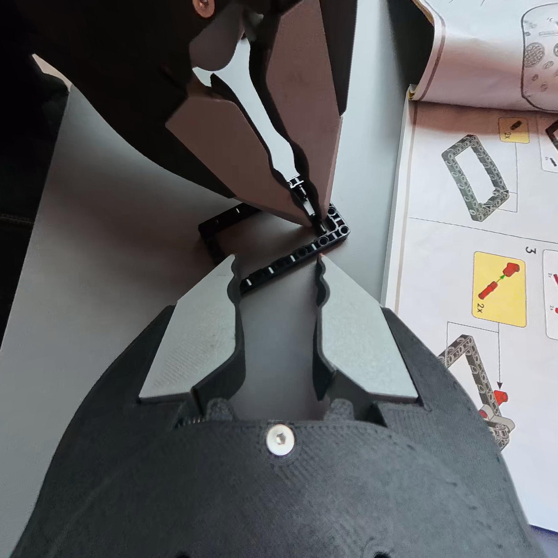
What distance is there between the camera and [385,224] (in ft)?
0.527

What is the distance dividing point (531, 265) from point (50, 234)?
321 mm

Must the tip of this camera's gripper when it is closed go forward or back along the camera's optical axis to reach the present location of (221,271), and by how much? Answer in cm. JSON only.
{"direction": "back", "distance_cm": 3.7}

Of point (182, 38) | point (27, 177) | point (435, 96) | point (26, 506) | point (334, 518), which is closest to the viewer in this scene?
point (334, 518)

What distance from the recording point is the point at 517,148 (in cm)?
16.5

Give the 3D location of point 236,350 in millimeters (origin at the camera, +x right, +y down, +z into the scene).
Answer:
(-13, 23, 75)

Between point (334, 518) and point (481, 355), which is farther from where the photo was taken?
point (481, 355)

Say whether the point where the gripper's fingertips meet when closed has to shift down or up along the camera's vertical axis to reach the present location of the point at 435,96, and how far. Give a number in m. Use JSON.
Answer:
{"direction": "up", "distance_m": 0.112}

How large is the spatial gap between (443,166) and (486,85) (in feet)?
0.169

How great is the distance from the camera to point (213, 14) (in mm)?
65

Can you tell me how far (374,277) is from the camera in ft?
0.497

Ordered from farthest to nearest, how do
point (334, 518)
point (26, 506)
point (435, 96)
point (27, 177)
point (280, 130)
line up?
point (27, 177) → point (435, 96) → point (26, 506) → point (280, 130) → point (334, 518)

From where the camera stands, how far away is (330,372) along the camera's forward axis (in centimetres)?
6.9

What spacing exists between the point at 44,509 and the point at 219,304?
0.063 metres

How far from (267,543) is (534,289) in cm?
19.2

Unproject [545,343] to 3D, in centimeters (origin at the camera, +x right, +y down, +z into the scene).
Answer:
(15.3, 3.7, 13.4)

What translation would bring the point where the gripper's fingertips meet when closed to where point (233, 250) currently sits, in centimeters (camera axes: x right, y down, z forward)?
(-3.1, -0.5, 0.7)

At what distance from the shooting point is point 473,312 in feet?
0.460

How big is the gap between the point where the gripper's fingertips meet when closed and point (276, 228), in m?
0.023

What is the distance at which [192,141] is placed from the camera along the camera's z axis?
0.294 ft

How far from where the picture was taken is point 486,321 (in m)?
0.139

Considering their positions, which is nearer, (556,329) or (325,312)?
(325,312)

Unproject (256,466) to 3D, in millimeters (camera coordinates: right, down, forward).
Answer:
(-4, 37, 46)

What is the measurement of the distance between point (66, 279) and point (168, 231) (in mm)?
74

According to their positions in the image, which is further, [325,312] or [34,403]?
[34,403]

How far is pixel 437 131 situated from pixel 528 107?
6.0 centimetres

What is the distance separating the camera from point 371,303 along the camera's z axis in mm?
96
